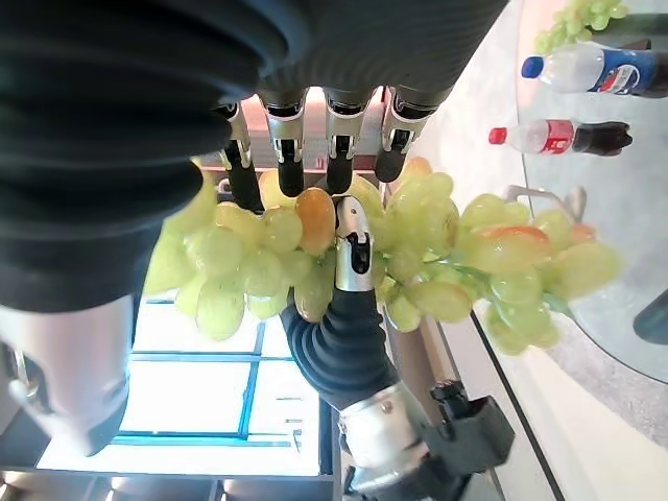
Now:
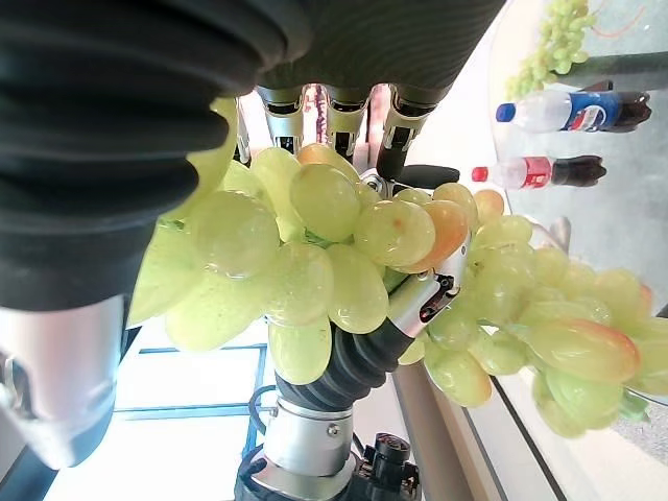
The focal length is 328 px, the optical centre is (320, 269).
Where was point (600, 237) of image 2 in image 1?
[615, 211]
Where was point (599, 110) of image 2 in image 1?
[633, 70]
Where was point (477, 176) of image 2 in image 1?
[494, 138]
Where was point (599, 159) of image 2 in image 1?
[626, 126]
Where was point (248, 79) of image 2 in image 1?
on the gripper
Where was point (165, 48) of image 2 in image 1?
on the gripper
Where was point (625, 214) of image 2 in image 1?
[645, 188]
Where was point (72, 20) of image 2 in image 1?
on the gripper
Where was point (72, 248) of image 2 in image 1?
on the gripper
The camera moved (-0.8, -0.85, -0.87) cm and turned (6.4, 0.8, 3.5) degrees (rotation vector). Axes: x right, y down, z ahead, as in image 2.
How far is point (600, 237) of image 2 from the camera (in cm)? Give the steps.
In image 1: (615, 211)
Lens distortion: small
With the camera's turn undone = (615, 211) rotated by (-6.4, -0.8, -3.5) degrees = (599, 231)
Shift in y = 231 - 237 = -6 px, too small to triangulate
Depth by eye ≈ 59.2 cm
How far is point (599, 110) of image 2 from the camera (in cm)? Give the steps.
In image 1: (633, 70)
Lens distortion: small
With the camera's turn undone = (633, 70) rotated by (-6.4, -0.8, -3.5) degrees = (595, 102)
Shift in y = 102 - 110 = -8 px, too small to triangulate
Depth by eye ≈ 48.7 cm
